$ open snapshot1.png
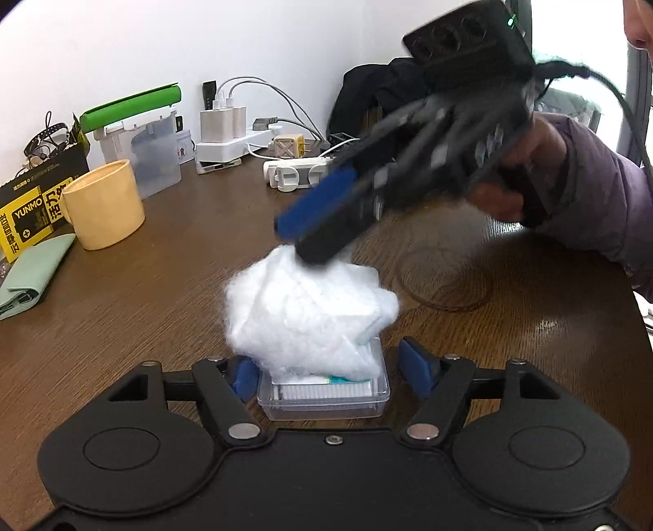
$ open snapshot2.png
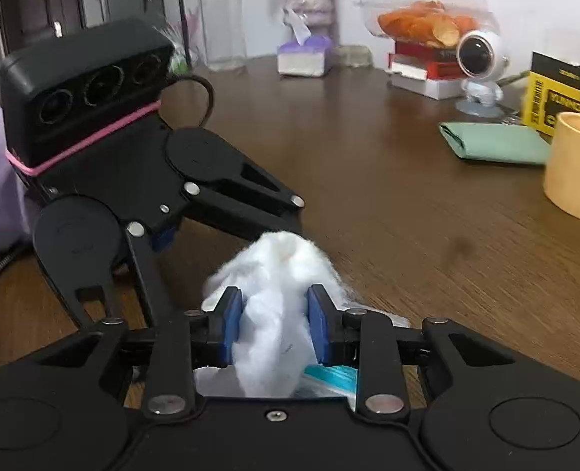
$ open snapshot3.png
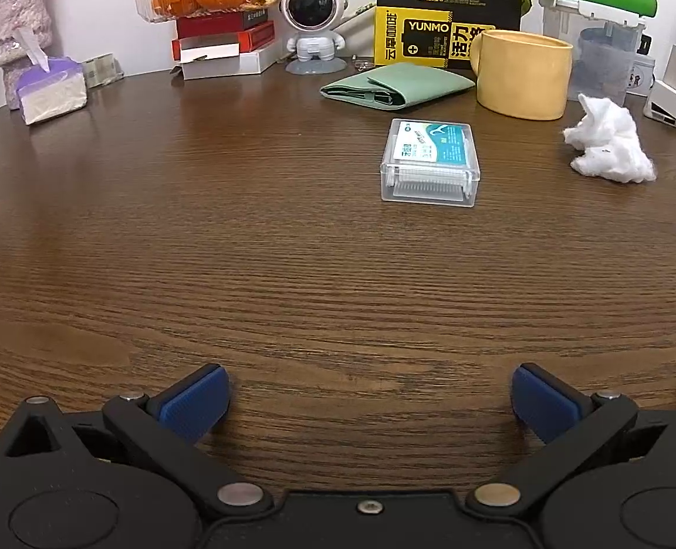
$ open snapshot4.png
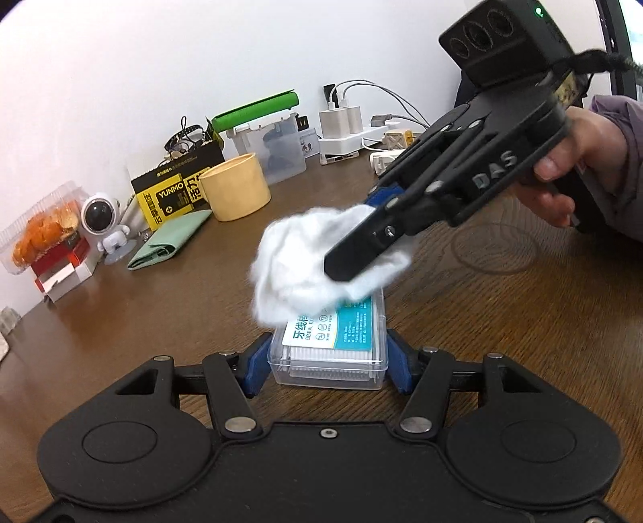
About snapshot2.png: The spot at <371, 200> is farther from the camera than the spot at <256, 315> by 188 mm.
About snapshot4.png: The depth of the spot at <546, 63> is 102 mm.
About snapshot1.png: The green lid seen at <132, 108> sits 309 mm from the camera.
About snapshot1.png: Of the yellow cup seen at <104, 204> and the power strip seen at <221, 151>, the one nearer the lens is the yellow cup.
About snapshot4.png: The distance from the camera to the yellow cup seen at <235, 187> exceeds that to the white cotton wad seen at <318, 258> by 247 mm.
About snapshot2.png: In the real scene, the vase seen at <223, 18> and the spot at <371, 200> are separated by 723 mm, point to point.
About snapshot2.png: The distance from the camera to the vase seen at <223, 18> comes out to 789 mm.
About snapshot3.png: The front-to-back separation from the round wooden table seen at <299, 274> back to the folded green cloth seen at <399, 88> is 168 mm.
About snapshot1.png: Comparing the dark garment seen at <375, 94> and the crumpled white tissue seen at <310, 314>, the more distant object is the dark garment.
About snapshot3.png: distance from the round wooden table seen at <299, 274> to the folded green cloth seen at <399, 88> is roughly 252 mm
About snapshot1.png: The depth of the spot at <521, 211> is 183 mm.
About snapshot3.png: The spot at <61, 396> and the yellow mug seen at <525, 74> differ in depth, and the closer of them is the spot at <61, 396>.
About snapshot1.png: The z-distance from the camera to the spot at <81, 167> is 339 mm.
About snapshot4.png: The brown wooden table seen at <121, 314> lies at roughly 291 mm from the camera.
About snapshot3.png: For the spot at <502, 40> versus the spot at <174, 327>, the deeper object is the spot at <502, 40>.
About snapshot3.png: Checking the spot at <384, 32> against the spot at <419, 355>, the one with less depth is the spot at <419, 355>.
